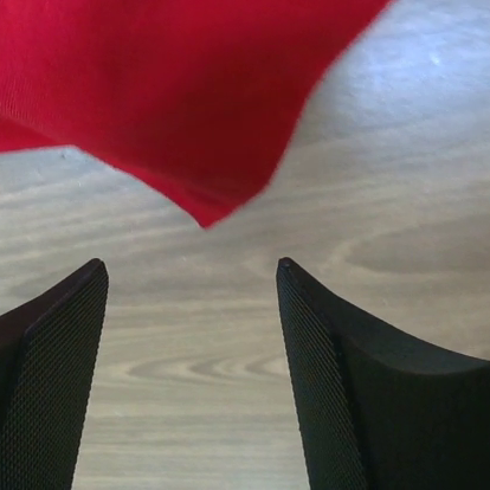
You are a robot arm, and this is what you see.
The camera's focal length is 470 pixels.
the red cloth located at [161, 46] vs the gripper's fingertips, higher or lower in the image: Higher.
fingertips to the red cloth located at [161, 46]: 0.068 meters.
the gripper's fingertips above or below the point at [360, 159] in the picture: Below.
